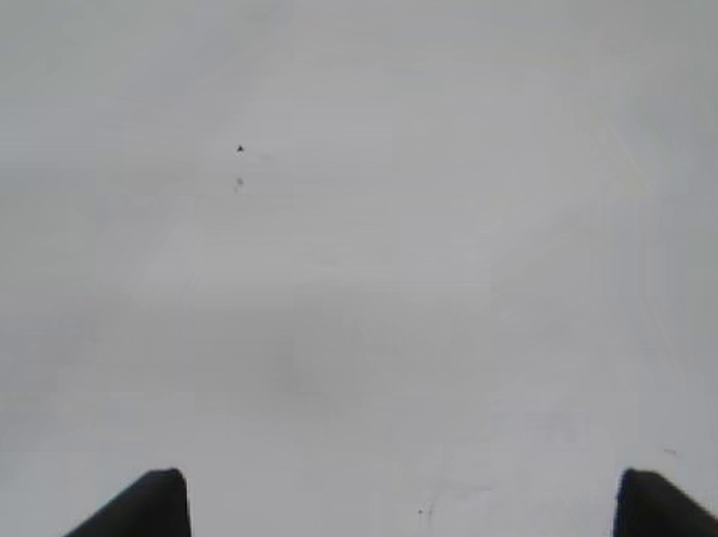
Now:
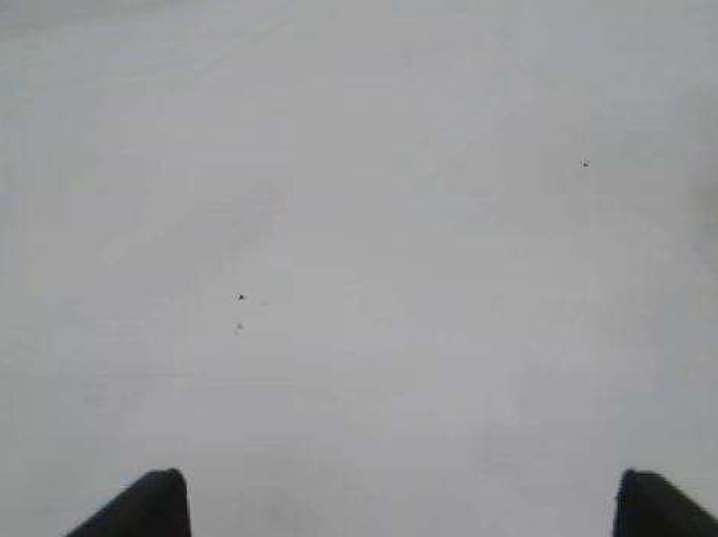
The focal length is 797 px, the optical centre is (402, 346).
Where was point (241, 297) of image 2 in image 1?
[240, 148]
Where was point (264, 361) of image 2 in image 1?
[267, 217]
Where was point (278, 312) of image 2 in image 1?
[281, 162]
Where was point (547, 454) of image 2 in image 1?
[560, 322]
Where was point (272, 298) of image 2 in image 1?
[274, 146]
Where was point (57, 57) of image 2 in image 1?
out of view
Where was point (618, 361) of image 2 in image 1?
[641, 223]
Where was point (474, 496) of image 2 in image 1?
[483, 364]
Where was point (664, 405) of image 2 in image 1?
[686, 271]
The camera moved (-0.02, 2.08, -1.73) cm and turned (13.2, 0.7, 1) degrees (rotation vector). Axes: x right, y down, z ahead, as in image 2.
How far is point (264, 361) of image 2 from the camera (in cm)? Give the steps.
Match in image 1: (267, 217)
Lens distortion: small
Corrected for the turn = (267, 217) rotated by (-13.2, -0.7, -1) degrees = (258, 404)
Parallax in y = 404 − 361 = 43 px
Pixels from centre = 404 − 346 = 58 px
Depth = (focal length × move down − pixels from centre × move ahead) / parallax = (797 × 2.08 − 58 × (-1.73)) / 43 = (1657.76 − (-100.34)) / 43 = 1758.1 / 43 = 40.9 cm
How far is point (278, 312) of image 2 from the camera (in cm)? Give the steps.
Match in image 1: (281, 162)
Lens distortion: small
Corrected for the turn = (281, 162) rotated by (-13.2, -0.7, -1) degrees = (273, 351)
Parallax in y = 351 − 312 = 39 px
Pixels from centre = 351 − 346 = 5 px
Depth = (focal length × move down − pixels from centre × move ahead) / parallax = (797 × 2.08 − 5 × (-1.73)) / 39 = (1657.76 − (-8.65)) / 39 = 1666.41 / 39 = 42.7 cm
